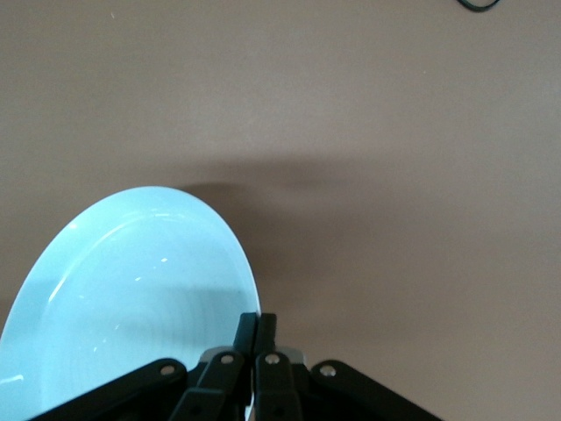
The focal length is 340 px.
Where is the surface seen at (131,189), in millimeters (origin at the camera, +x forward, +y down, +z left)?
(197, -13, 88)

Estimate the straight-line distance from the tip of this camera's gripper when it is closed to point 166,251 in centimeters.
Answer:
7.8

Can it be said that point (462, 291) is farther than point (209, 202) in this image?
Yes

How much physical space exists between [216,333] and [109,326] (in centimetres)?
6.9

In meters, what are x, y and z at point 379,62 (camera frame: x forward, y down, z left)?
(0.307, -0.136, -0.089)

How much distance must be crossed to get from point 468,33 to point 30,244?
17.84 inches

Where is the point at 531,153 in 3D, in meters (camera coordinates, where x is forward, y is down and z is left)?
(0.333, -0.058, -0.247)

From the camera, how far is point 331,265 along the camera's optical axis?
342 millimetres

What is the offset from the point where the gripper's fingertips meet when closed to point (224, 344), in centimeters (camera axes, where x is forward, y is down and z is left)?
(1.9, 1.2, 2.0)

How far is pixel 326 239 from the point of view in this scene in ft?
1.103

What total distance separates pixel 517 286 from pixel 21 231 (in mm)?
504

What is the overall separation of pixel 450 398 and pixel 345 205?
26.1cm

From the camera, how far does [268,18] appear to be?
0.964 ft

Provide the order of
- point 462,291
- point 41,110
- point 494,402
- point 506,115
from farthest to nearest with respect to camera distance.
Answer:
1. point 494,402
2. point 462,291
3. point 506,115
4. point 41,110

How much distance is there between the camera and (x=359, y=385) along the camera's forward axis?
0.103 meters

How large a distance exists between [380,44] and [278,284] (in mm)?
246

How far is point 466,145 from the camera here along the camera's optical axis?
0.328 m

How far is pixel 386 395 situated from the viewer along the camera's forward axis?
98 mm

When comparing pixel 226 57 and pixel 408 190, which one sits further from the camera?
pixel 408 190

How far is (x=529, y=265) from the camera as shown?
0.358 meters

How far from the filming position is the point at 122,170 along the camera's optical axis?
311 millimetres

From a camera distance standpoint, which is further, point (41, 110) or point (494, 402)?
point (494, 402)

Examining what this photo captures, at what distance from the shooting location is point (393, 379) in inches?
14.72

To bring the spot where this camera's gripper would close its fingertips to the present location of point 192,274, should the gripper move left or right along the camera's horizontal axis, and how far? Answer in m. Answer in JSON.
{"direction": "left", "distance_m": 0.041}

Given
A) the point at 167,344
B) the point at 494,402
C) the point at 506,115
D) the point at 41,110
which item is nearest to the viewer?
the point at 167,344

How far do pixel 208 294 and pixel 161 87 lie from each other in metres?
0.201

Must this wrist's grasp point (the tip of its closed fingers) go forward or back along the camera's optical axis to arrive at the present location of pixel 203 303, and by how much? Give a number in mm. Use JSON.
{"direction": "forward", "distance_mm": 28}
